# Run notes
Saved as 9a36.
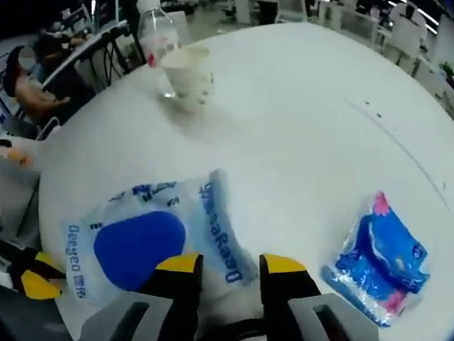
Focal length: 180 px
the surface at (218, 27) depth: 267.7 cm
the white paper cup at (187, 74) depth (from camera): 17.6 cm
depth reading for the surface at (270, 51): 34.2 cm
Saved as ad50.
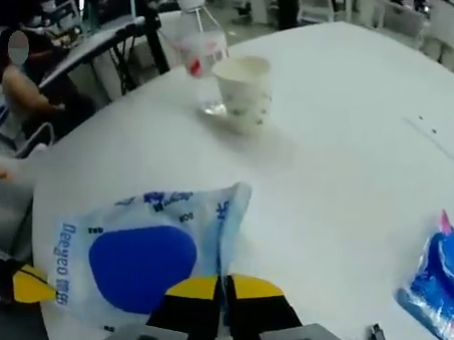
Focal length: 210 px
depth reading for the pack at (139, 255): 14.2 cm
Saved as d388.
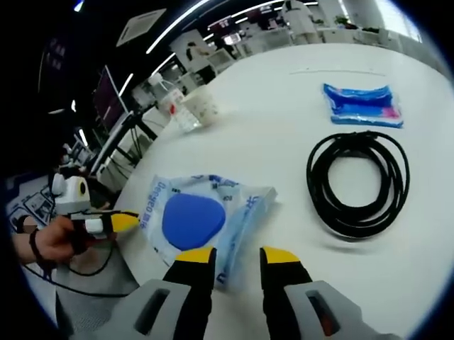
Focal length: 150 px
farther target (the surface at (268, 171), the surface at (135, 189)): The surface at (135, 189)
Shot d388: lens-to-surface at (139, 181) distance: 36.4 cm
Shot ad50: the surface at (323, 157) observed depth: 22.3 cm
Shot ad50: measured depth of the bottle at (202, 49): 22.3 cm
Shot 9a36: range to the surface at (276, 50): 34.8 cm
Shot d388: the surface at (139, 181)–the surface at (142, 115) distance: 40.4 cm
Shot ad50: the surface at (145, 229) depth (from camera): 15.4 cm
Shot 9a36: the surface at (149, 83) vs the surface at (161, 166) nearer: The surface at (161, 166)
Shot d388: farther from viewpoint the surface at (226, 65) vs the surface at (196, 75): The surface at (196, 75)
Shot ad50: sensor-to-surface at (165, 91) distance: 38.5 cm
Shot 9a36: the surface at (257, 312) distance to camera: 11.2 cm
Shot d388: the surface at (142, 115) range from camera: 57.3 cm
